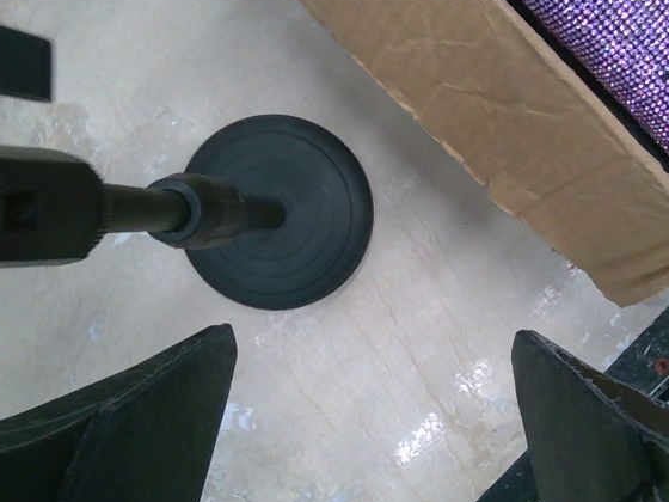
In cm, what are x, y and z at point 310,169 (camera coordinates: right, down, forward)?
(-1.3, -4.6, 29.1)

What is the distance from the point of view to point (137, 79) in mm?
306

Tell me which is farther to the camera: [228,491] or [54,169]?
[228,491]

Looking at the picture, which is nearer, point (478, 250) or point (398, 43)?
point (398, 43)

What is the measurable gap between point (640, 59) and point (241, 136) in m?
0.205

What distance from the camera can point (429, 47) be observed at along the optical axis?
0.184 metres

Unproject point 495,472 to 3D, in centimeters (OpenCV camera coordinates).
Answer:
(9.9, 13.6, 30.5)

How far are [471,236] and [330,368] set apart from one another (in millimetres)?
115

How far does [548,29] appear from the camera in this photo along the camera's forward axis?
0.536 ft

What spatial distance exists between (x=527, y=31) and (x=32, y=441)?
0.538ft

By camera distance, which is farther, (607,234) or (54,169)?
(607,234)

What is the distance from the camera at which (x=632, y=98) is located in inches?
6.33

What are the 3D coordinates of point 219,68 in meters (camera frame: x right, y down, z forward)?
(-0.064, -0.103, 0.301)

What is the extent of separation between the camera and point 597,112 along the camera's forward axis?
15.8cm

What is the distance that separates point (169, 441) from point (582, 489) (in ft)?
0.266

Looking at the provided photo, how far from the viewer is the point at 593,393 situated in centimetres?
8.8

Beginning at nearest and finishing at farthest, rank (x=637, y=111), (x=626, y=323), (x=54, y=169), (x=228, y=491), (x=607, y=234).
(x=54, y=169) → (x=637, y=111) → (x=607, y=234) → (x=626, y=323) → (x=228, y=491)

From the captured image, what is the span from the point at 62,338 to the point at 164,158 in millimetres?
122

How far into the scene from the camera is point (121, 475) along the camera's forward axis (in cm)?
9.1

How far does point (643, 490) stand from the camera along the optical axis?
0.066 metres

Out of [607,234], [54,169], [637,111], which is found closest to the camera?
[54,169]

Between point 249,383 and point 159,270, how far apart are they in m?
0.084

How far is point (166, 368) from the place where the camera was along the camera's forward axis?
110 mm
